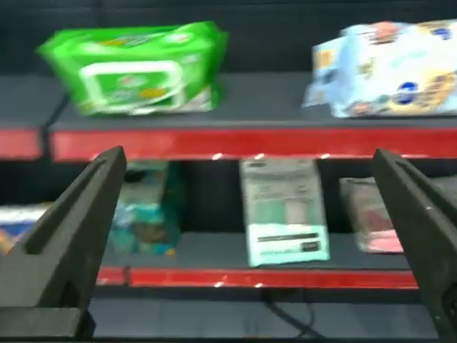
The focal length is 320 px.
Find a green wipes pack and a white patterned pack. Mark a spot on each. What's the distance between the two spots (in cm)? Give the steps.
Green wipes pack: pixel (134, 70), depth ~ 38.3 cm
White patterned pack: pixel (423, 63), depth ~ 36.8 cm
Gap across the image ~ 33.6 cm
Depth gap = 38.3 - 36.8 = 1.5 cm
Straight-line distance = sqrt(gap across the image**2 + depth gap**2) = sqrt(33.6**2 + 1.5**2) = 33.6 cm
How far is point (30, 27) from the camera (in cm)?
61.0
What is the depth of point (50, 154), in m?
0.440
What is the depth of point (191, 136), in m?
0.424
